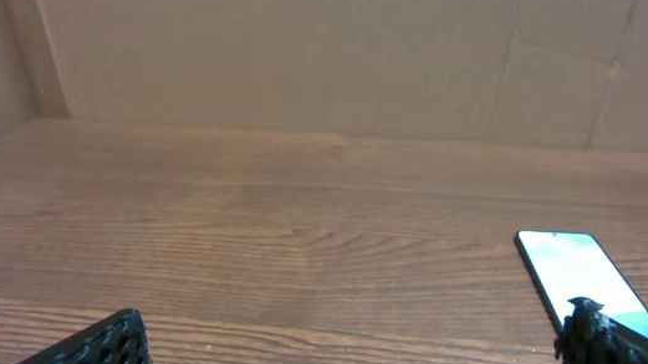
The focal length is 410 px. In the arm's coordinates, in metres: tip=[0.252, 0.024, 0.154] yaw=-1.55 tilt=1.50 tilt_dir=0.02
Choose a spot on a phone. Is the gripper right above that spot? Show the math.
Phone: pixel (572, 268)
Going straight down, the gripper lands: below the image
Offset right in the image: about 0.209 m
Offset up in the image: about 0.207 m
Image right, in the arm's axes = (cos(yaw), sin(yaw)) = (cos(-1.55), sin(-1.55)) = (0.021, -1.000)
Image up, in the arm's axes = (-sin(yaw), cos(yaw)) = (1.000, 0.021)
Move = offset right * image right + offset up * image up = 0.209 * (0.021, -1.000) + 0.207 * (1.000, 0.021) = (0.211, -0.205) m
Target = tip + move = (0.252, 0.024) + (0.211, -0.205) = (0.463, -0.181) m
Length of the move = sqrt(0.211^2 + (-0.205)^2) = 0.294 m
Lined up (within 0.02 m)? 0.294 >= 0.02, so no
